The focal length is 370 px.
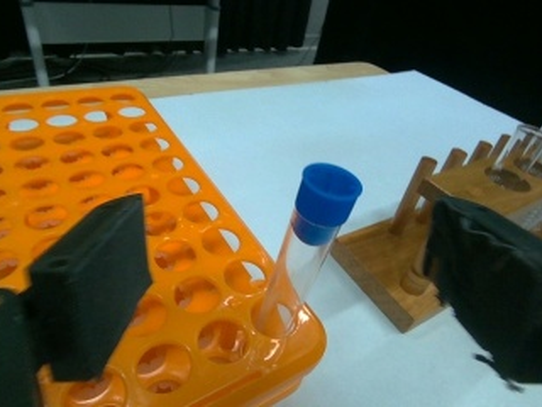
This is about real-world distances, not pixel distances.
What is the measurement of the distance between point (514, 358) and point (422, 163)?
171 mm

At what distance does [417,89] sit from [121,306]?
1.828 ft

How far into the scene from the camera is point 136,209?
0.09 m

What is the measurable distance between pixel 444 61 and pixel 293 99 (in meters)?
0.86

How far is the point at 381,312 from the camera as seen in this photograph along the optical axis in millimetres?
219

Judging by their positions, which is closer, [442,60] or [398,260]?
[398,260]

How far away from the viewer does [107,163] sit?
0.662ft

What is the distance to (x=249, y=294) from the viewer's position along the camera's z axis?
0.15 meters

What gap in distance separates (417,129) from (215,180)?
26.3 cm

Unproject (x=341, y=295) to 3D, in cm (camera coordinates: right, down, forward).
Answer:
(4.2, 5.5, 22.3)

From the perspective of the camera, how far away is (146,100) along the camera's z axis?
0.27 meters

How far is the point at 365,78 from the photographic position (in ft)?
1.78

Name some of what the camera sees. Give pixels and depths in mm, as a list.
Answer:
- blue cap [327,197]: 95 mm
- orange rack [48,170]: 188 mm

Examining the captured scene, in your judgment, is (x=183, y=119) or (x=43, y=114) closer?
(x=43, y=114)

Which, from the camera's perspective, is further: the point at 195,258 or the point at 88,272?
the point at 195,258

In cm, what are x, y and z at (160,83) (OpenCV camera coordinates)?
(-14.0, -15.0, 45.4)

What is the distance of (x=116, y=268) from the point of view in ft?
0.26

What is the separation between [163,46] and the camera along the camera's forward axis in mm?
2114
